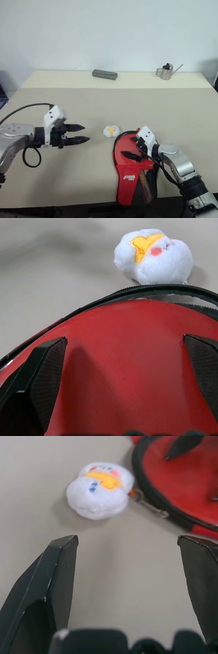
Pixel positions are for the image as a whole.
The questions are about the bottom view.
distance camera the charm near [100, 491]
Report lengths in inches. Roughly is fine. About 7 inches.
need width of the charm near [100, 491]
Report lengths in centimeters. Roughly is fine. I'd put it at 5 centimeters.
